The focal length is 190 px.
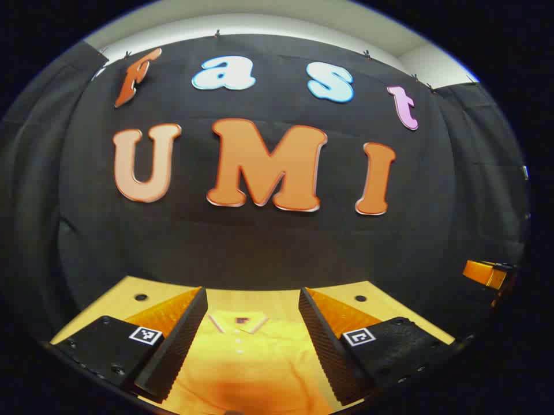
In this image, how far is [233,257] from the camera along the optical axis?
595mm

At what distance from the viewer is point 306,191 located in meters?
0.554

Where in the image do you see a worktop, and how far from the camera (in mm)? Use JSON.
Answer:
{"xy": [127, 300], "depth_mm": 465}

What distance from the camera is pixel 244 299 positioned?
0.638 meters

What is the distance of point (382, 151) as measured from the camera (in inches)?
20.75

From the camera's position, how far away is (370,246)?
570 mm

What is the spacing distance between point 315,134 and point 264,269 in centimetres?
53.1

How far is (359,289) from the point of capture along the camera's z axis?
0.641 m

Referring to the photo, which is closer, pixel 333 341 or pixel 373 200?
pixel 333 341

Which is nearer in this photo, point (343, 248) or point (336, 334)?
point (336, 334)

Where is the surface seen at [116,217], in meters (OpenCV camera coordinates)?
(-0.626, 0.041, 0.525)

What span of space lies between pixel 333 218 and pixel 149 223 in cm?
64.2

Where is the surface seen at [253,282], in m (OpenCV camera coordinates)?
(-0.080, 0.306, 0.606)

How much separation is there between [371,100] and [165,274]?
1061mm

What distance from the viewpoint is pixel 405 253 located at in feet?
1.893

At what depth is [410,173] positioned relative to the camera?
517 millimetres

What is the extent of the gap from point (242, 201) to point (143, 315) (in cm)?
50.1
